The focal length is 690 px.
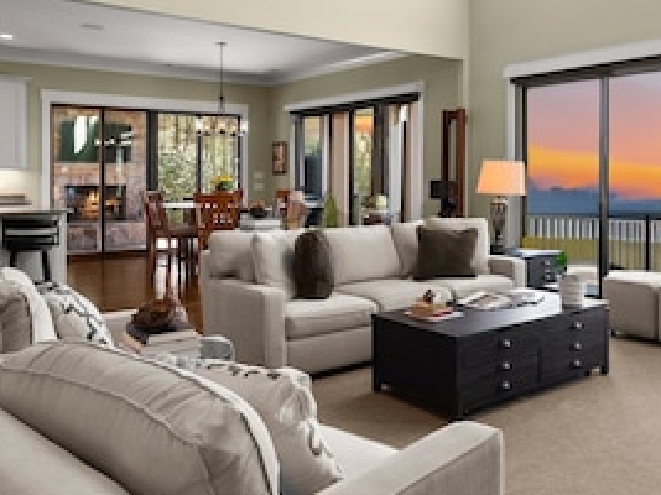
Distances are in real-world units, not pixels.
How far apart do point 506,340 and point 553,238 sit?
3.77 meters

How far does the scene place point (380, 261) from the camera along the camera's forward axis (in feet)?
17.3

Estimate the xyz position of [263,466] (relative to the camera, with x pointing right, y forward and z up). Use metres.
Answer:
(-0.11, 1.39, -0.39)

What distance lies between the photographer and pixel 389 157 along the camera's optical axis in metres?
9.21

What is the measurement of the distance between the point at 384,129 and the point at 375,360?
5.68m

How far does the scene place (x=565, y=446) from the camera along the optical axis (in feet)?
10.3

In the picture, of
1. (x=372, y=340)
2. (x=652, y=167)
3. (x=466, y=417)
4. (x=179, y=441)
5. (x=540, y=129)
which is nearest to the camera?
(x=179, y=441)

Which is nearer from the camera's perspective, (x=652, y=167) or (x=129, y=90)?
(x=652, y=167)

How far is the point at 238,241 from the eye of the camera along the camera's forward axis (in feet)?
16.0

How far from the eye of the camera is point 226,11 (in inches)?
239

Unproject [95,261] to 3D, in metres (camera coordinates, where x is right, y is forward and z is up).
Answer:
(-3.20, 10.74, -0.10)

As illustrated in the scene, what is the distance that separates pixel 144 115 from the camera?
36.5 feet

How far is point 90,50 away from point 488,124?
5527mm

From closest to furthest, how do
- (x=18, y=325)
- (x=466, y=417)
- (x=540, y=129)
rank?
(x=18, y=325) < (x=466, y=417) < (x=540, y=129)

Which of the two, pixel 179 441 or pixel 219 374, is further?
pixel 219 374

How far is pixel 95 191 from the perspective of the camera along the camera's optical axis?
10926 mm

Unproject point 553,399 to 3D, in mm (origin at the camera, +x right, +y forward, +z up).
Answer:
(1241, 3754, -832)

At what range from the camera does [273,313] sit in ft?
14.1

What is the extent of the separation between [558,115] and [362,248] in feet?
9.86

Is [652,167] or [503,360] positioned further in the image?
[652,167]

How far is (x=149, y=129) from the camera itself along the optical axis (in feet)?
36.7

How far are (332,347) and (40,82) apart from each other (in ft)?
24.7

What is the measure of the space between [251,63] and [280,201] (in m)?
2.08
